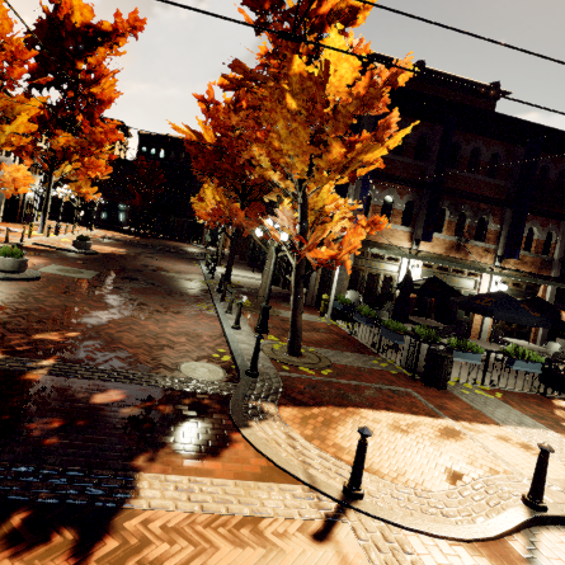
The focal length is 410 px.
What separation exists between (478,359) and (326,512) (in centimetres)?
753

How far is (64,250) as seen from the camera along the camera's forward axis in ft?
72.1

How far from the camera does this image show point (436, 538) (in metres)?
5.22

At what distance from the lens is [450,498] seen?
607 centimetres

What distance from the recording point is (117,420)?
6.06m

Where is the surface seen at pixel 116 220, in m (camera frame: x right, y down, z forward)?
(-24.71, -9.38, 57.78)

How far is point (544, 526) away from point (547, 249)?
16558 mm

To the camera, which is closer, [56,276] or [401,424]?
[401,424]

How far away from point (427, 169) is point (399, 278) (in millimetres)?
4718

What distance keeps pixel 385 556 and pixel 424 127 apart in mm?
16028

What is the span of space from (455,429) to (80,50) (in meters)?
28.4

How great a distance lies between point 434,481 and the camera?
6.45 metres

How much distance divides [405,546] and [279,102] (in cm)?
818

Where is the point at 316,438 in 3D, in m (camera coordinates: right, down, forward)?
(0.52, 2.46, 6.95)

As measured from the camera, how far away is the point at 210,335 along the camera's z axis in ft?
37.8

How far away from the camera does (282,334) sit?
509 inches

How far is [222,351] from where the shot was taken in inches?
409

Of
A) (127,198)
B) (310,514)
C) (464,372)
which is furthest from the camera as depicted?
(127,198)

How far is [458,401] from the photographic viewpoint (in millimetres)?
10104

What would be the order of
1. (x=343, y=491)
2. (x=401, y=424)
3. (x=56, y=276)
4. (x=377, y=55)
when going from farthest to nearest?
(x=377, y=55) > (x=56, y=276) > (x=401, y=424) > (x=343, y=491)

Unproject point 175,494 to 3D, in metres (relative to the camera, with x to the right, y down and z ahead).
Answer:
(-1.23, 2.37, 4.84)

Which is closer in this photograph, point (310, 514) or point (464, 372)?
point (310, 514)
